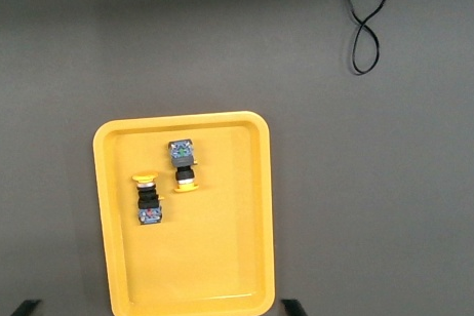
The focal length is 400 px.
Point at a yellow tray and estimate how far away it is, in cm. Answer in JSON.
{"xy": [199, 265], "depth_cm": 66.1}
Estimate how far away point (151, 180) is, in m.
0.604
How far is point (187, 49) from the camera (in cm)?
60.6
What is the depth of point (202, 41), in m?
0.605
